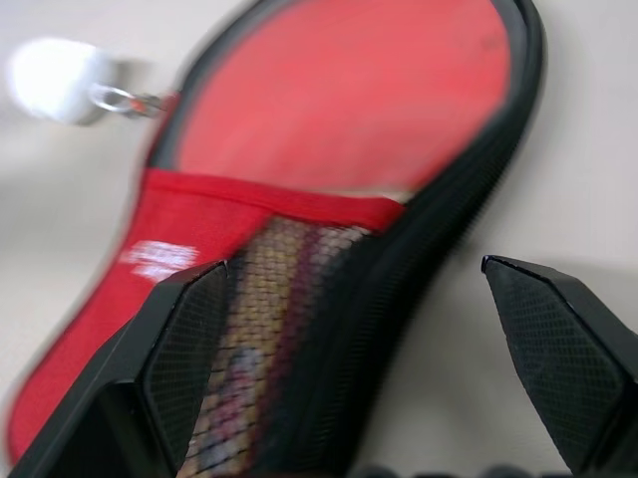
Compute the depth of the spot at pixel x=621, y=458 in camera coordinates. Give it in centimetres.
6.3 centimeters from the camera.

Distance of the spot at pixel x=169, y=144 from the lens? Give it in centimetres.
The depth is 20.3 centimeters.

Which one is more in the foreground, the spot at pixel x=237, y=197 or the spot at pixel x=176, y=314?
The spot at pixel x=176, y=314 is closer.

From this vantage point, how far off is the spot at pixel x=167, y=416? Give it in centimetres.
Roughly 6.5 centimeters.

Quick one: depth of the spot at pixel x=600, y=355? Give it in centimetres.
That's 6.3 centimeters.

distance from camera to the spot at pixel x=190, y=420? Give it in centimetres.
7.5 centimeters or so.

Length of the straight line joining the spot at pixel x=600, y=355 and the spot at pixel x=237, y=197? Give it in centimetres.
Best guess: 11.7 centimeters.

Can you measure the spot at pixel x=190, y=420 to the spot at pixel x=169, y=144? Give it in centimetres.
16.2 centimeters or so.

